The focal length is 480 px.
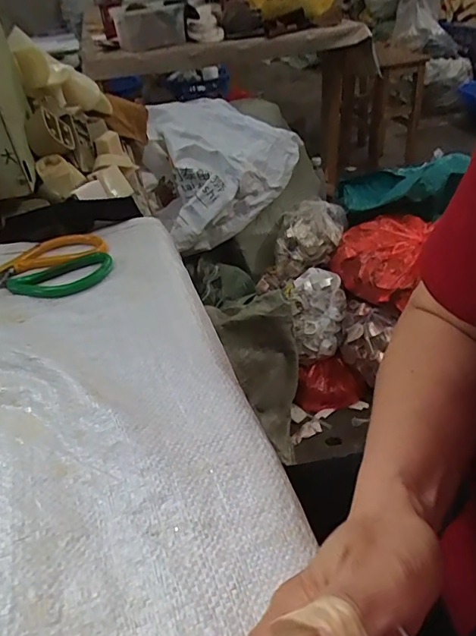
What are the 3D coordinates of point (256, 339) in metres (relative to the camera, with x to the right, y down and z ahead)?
(0.040, 0.046, 1.029)

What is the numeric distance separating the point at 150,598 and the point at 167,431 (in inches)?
3.98

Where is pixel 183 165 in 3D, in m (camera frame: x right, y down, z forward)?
(-0.145, -0.404, 1.267)

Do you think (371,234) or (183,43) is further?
(183,43)

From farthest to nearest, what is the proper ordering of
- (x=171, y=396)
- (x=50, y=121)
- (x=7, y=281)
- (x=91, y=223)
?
(x=50, y=121) > (x=91, y=223) > (x=7, y=281) > (x=171, y=396)

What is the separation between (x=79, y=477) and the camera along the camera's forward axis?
0.301 m

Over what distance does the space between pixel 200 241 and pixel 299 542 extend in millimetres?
1083

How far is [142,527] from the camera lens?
27.2cm

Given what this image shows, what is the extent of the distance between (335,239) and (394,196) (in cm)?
20.6

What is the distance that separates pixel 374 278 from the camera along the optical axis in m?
1.155

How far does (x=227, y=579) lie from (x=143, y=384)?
0.155 m

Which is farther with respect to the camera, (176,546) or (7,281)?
(7,281)

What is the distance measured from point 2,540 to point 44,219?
36.7 cm

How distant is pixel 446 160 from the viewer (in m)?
1.326

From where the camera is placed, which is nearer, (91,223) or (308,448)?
(91,223)

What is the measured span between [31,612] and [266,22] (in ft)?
5.335

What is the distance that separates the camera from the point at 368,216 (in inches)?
51.91

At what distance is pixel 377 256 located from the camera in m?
1.182

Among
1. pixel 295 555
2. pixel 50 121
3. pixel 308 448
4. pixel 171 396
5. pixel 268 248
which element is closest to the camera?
pixel 295 555

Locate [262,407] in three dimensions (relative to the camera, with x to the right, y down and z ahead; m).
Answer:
(0.057, 0.208, 1.109)

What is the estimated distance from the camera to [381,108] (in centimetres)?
236.8

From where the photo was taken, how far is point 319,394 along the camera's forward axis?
3.983 feet

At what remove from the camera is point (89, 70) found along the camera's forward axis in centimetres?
137.7
